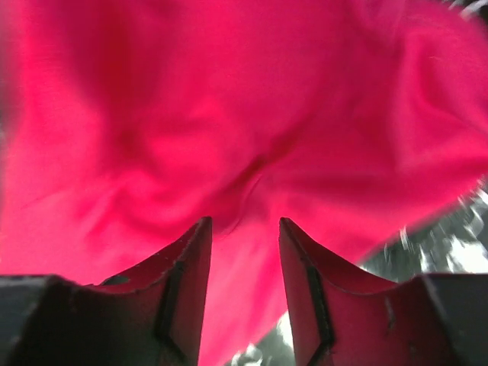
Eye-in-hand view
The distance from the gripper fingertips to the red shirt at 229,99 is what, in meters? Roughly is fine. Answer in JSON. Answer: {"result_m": 0.06}
